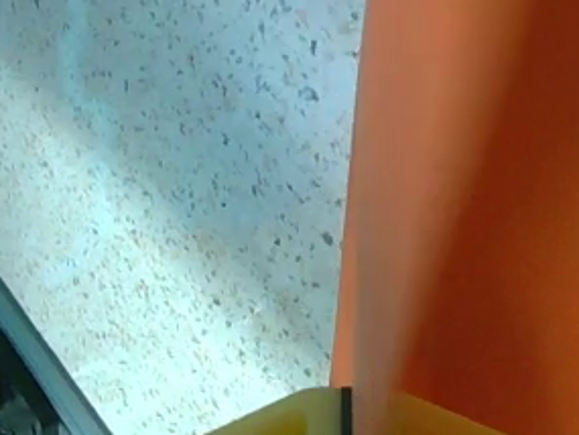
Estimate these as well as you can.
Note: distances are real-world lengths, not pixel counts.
**Please give distance of the point at (366, 279) from the point at (189, 206). Roughly is fine.**
approx. 85 millimeters

**I want to know how far the point at (196, 33) is from the camera. Roughly is fine.**
approx. 221 millimeters

**The point at (189, 206) is how far from the camera? Roughly is fine.**
approx. 256 millimeters

**Who's farther from the camera here, the point at (496, 198) or the point at (283, 234)?**
the point at (283, 234)

**How much distance separates the camera from the point at (354, 145)? Roughly is fine.**
approx. 180 millimeters

**Estimate the distance between the camera and the point at (319, 289). Roughly is fine.**
approx. 210 millimeters

